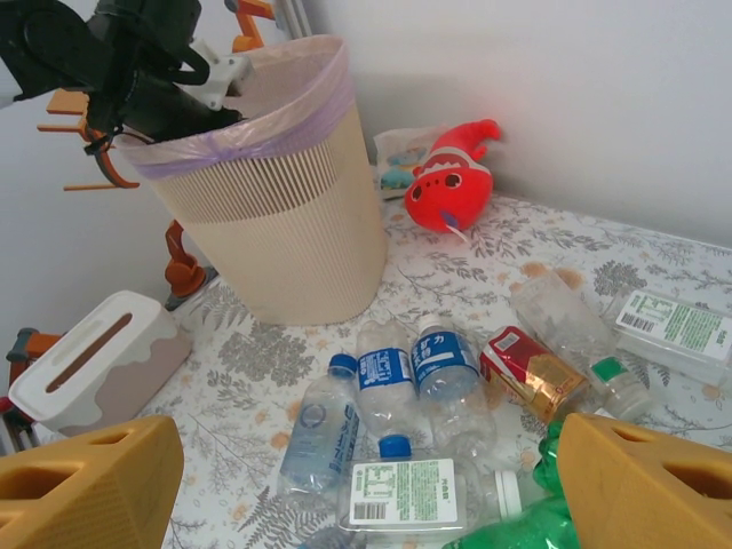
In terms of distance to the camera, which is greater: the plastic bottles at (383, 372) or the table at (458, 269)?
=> The table.
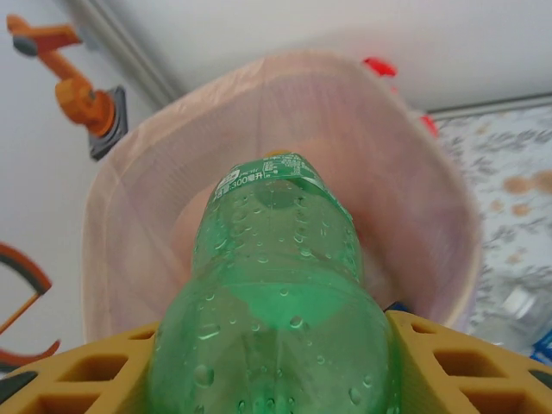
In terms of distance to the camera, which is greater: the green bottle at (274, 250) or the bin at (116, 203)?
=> The bin.
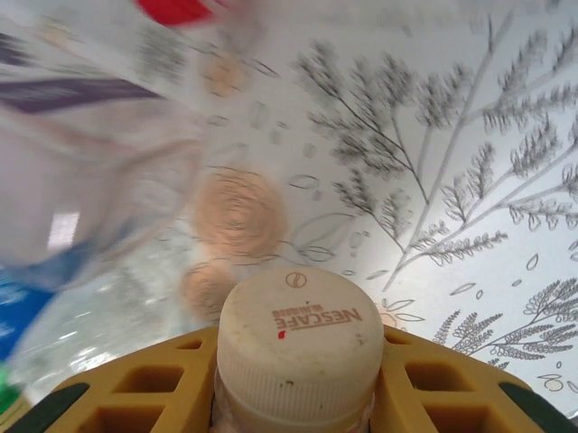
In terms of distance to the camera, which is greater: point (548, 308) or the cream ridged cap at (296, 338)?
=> Point (548, 308).
